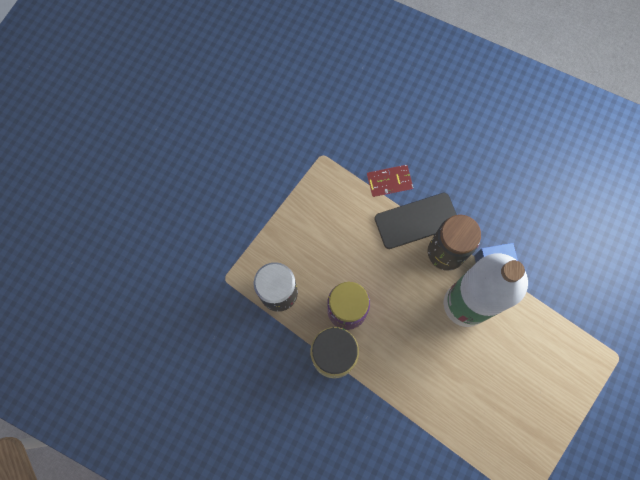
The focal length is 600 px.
Looking through the camera, the can at [276, 286] is about 1.070 m away.
The photo places the spot at pixel [267, 270] at a depth of 1.077 m.
The distance from the camera to the jar at [334, 352] is 1.034 m.
The spot at pixel [463, 191] has a depth from the camera of 1.228 m.
Seen from the camera, the bottle at [486, 290] lies at a depth of 0.918 m.
From the viewpoint of this photo, the spot at pixel [18, 39] is 1.333 m away.
distance from the bottle at [486, 290] to the can at [276, 286] is roughly 0.363 m
